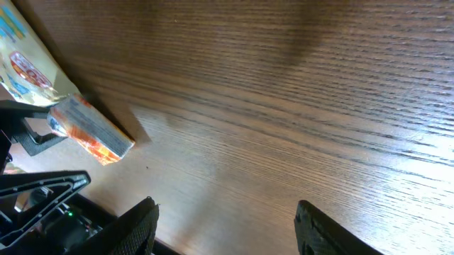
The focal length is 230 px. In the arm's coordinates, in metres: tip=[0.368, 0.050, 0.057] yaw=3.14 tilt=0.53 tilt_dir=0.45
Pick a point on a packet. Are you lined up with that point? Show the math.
Packet: at (35, 81)
Where the gripper would land: (276, 126)
Gap right in the image ≈ -0.247 m
Gap up in the image ≈ -0.020 m (as if seen from straight overhead; perspective puts the point's pixel above the landing spot)
Image right, in the arm's axes = (cos(yaw), sin(yaw)) = (cos(3.14), sin(3.14)) = (-1.000, 0.002)
Image up, in the arm's axes = (-sin(yaw), cos(yaw)) = (-0.002, -1.000)
Move = gap right × image right + gap up × image up = -0.247 × (-1.000, 0.002) + (-0.020) × (-0.002, -1.000) = (0.247, 0.020) m
Target = tip + move = (0.368, 0.050) + (0.247, 0.020) = (0.615, 0.070) m
Length of the move = √(0.247² + 0.020²) = 0.248 m
Lined up (within 0.02 m)? 0.248 ≥ 0.02, so no
